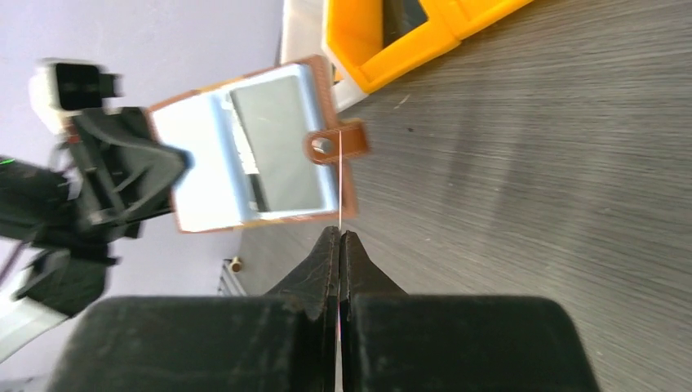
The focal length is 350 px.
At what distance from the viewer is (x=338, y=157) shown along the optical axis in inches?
8.27

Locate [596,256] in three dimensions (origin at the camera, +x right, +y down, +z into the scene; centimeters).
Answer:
(14.6, 3.5, 20.6)

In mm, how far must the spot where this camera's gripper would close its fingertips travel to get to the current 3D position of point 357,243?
26

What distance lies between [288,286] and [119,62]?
0.731 m

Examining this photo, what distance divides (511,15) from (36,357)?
0.938 m

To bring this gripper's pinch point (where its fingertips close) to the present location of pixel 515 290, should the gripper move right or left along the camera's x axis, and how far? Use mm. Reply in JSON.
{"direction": "right", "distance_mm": 120}

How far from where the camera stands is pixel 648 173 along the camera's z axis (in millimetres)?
190

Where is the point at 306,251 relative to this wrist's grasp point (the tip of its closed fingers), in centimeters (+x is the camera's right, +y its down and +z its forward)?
(-5.6, 6.1, 35.4)

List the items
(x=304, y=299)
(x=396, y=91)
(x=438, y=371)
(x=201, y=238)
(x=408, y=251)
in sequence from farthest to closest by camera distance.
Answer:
(x=201, y=238)
(x=396, y=91)
(x=408, y=251)
(x=304, y=299)
(x=438, y=371)

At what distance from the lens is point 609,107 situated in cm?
20.9

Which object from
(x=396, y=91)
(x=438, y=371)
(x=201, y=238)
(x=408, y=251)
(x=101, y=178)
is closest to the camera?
(x=438, y=371)

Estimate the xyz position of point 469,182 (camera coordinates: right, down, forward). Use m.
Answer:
(0.099, -0.012, 0.286)

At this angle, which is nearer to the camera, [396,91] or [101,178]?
[101,178]

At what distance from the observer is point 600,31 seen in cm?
21.8

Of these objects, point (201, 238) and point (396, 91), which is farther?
point (201, 238)

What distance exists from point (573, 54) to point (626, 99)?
48 millimetres

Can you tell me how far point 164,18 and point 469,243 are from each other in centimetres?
68.5

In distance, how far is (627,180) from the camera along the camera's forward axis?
7.78 inches

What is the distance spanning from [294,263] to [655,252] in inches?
16.83

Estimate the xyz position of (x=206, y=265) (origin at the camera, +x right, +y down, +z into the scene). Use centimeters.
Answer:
(-32.5, 15.8, 80.9)

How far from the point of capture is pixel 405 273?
0.336 metres

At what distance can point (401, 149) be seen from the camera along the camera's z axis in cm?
36.0

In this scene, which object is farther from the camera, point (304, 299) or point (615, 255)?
point (615, 255)

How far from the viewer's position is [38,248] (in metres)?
0.328

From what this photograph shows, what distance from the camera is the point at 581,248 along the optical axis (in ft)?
0.698

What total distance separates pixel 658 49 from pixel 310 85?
19.5cm

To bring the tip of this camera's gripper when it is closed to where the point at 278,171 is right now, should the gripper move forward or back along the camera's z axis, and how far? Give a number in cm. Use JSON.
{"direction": "forward", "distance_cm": 7.8}
